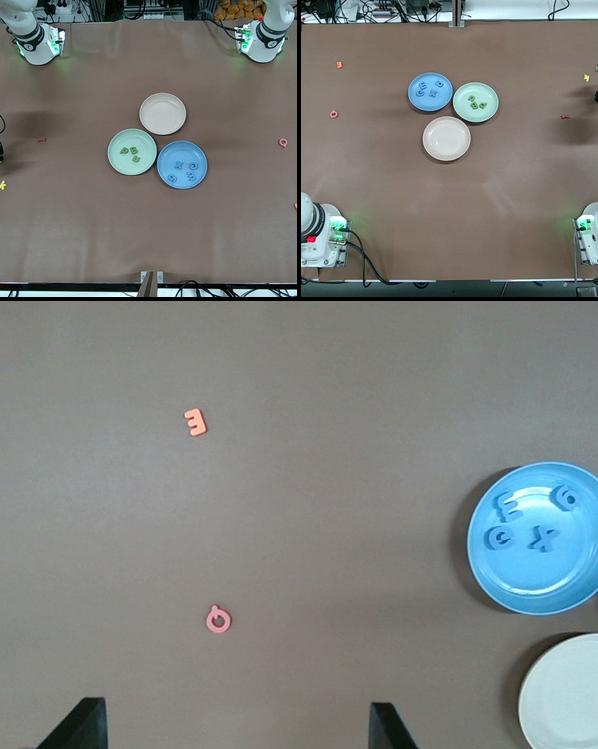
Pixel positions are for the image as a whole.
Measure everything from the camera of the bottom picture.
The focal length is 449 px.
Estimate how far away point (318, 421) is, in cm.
58.6
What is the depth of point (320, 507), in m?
0.599
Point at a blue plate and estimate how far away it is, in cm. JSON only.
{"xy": [546, 539], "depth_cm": 58.9}
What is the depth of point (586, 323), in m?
0.563
